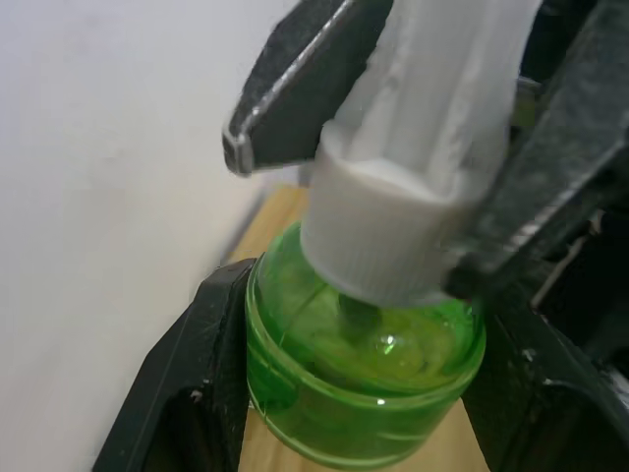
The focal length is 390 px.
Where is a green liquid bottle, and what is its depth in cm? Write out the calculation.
Location: (352, 379)
Endpoints: (247, 314), (447, 410)
Apparent size = √((447 - 247)² + (410 - 314)²) = 222 px
Actual size ≈ 3.8 cm
Depth = focal length · actual size / apparent size = 390 · 3.8 / 222 = 6.7 cm
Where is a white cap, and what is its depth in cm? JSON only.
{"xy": [414, 145], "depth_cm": 5.2}
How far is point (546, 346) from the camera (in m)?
0.061
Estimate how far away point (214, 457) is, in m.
0.062
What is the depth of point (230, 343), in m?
0.065
